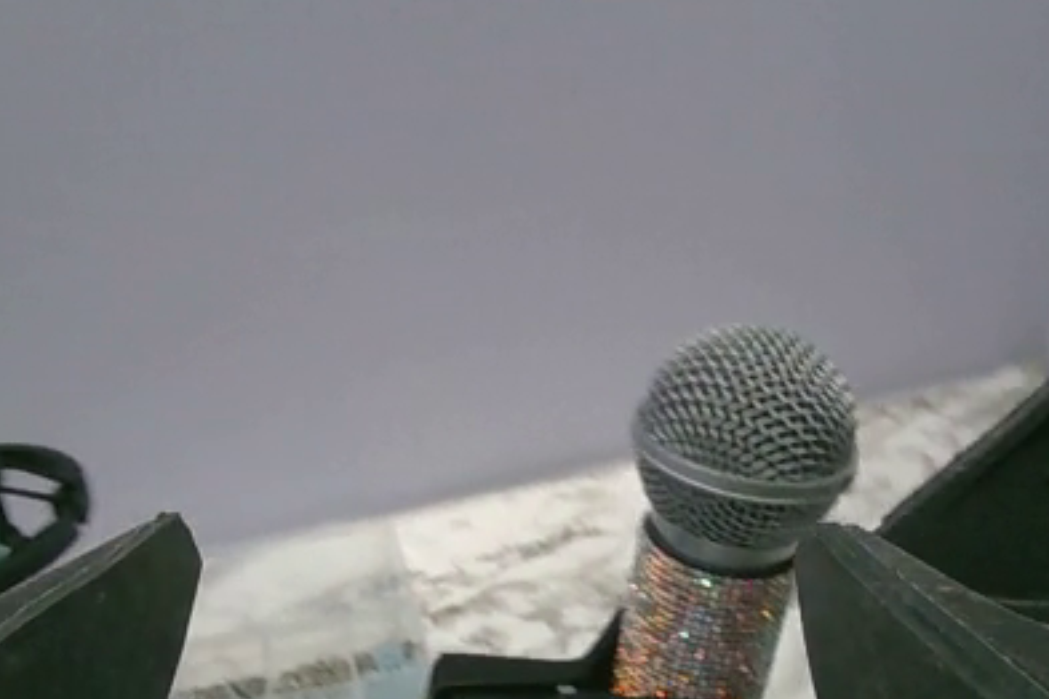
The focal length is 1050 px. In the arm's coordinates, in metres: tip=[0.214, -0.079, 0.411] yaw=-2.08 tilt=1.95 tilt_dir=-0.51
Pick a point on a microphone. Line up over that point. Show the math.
Microphone: pixel (743, 422)
Spot straight below the gripper: below the picture
Gap right in the picture ≈ 0.049 m
Gap up in the picture ≈ 0.075 m
Picture right, in the arm's axes = (cos(yaw), sin(yaw)) = (cos(-2.08), sin(-2.08)) = (-0.487, -0.873)
Picture up, in the arm's axes = (-sin(yaw), cos(yaw)) = (0.873, -0.487)
Move = gap right × picture right + gap up × picture up = 0.049 × (-0.487, -0.873) + 0.075 × (0.873, -0.487) = (0.042, -0.079) m
Goal = tip + move = (0.214, -0.079) + (0.042, -0.079) = (0.256, -0.158) m
Length of the move = √(0.042² + (-0.079)²) = 0.089 m
Lined up already (within 0.02 m)? 0.089 ≥ 0.02, so no
